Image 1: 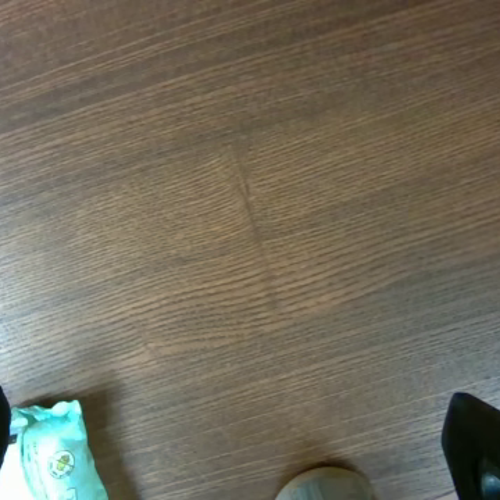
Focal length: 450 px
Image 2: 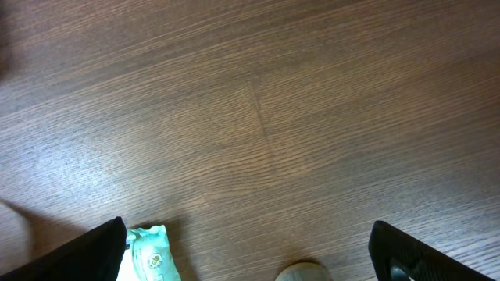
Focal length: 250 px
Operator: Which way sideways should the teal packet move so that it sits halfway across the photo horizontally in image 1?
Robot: Right.
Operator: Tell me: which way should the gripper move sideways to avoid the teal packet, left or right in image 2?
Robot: Right.
